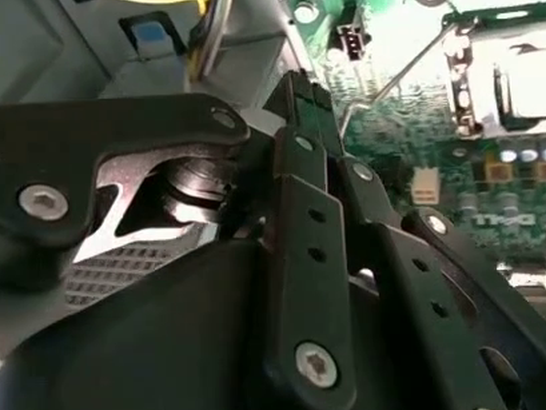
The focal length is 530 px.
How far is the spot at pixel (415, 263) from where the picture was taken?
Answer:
The image puts the spot at pixel (415, 263) at a depth of 9.8 centimeters.
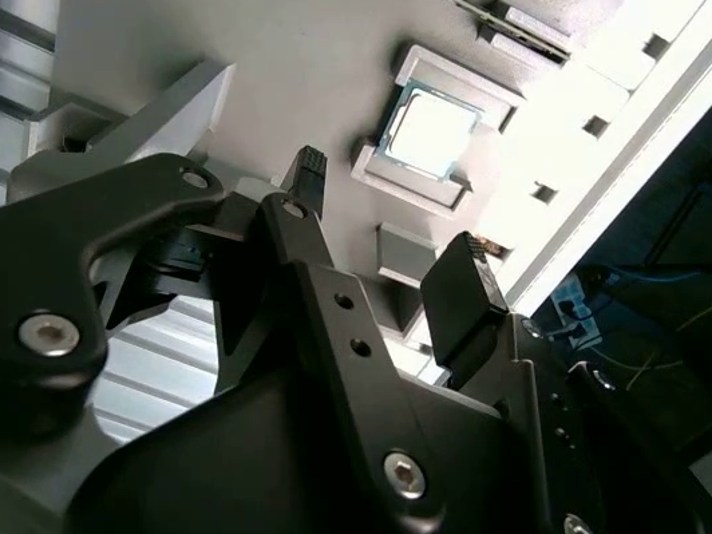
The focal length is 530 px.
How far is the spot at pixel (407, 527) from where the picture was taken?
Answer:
The image puts the spot at pixel (407, 527) at a depth of 6.1 centimeters.
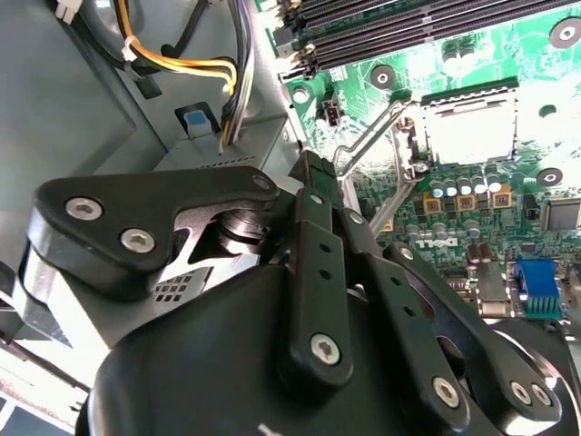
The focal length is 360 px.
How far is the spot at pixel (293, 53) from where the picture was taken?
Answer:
The image puts the spot at pixel (293, 53) at a depth of 16.5 centimeters.
